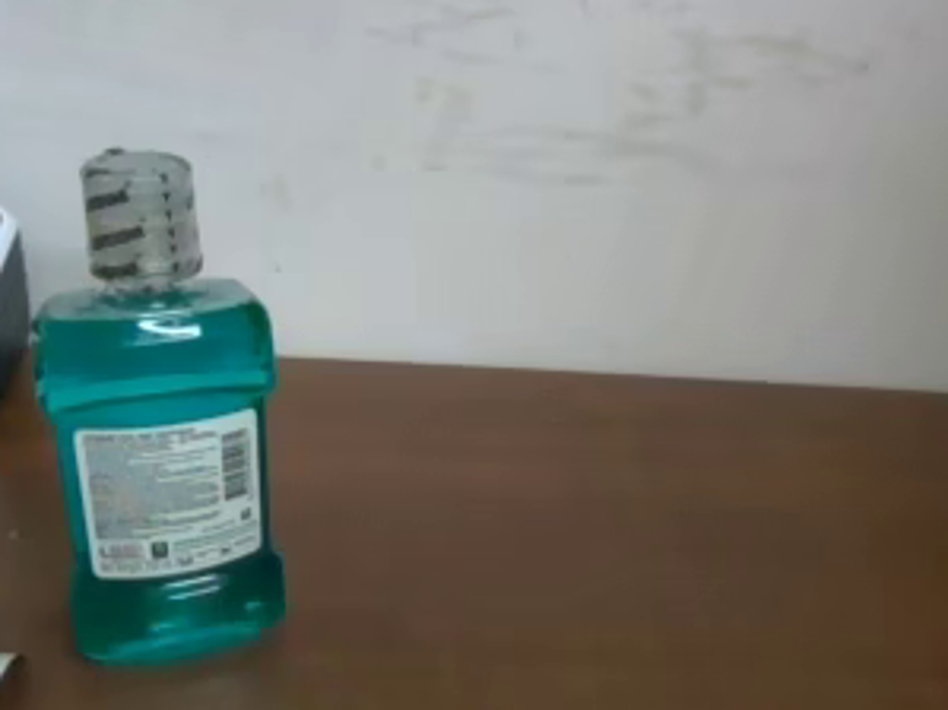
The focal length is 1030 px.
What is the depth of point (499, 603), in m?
0.419
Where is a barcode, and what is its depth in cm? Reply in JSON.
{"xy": [233, 438], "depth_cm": 34.3}
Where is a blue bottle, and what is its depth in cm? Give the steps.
Position in the image: (156, 372)
Endpoints: (44, 409), (266, 400)
Apparent span = √((266 − 44)² + (409 − 400)²) = 222 px
Actual span ≈ 6.9 cm
Depth = focal length × actual span ÷ apparent span = 1030 × 6.9 ÷ 222 = 32.0 cm
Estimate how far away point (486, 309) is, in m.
0.623
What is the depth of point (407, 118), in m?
0.568
